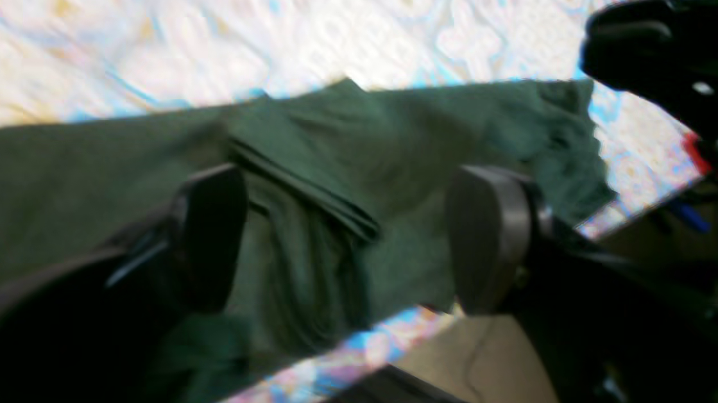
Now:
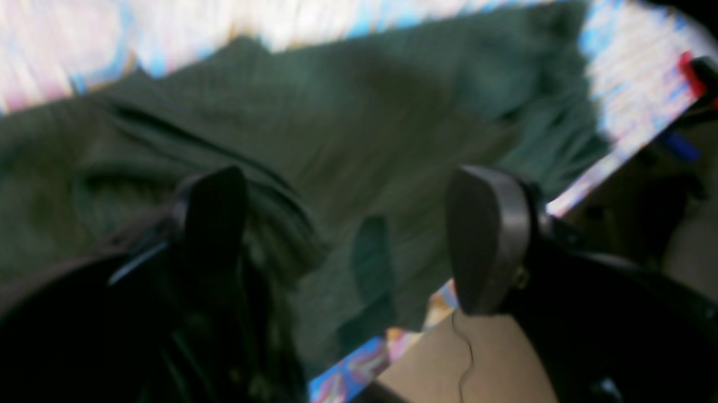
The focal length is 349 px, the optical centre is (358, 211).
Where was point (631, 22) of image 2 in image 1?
[631, 104]
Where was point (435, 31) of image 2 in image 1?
[472, 93]
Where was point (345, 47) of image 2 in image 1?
[406, 96]
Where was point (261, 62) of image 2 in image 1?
[354, 96]
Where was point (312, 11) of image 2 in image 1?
[385, 69]
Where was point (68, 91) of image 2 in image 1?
[230, 101]
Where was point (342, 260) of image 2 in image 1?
[389, 246]
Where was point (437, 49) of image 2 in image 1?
[472, 105]
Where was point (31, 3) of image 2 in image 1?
[217, 44]
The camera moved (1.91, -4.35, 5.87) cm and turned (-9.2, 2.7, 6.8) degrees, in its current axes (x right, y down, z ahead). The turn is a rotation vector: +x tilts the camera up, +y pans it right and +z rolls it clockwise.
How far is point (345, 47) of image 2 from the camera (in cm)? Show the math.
Same point in image 1: (406, 96)
Lens distortion: small
Corrected for the turn = (406, 96) rotated by (9.2, -2.7, -6.8) degrees = (374, 26)
Disparity in x = 374 - 345 = 29 px
Pixels from centre = 374 - 358 = 16 px
Depth = (focal length · move right - pixels from centre · move ahead) / disparity = (349 · 1.91 - 16 · 5.87) / 29 = (666.59 - 93.92) / 29 = 572.67 / 29 = 19.7 cm
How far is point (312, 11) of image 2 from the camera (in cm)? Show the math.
Same point in image 1: (385, 69)
Lens distortion: small
Corrected for the turn = (385, 69) rotated by (9.2, -2.7, -6.8) degrees = (348, -3)
Disparity in x = 348 - 312 = 36 px
Pixels from centre = 348 - 358 = -10 px
Depth = (focal length · move right - pixels from centre · move ahead) / disparity = (349 · 1.91 - (-10) · 5.87) / 36 = (666.59 - (-58.7)) / 36 = 725.29 / 36 = 20.1 cm
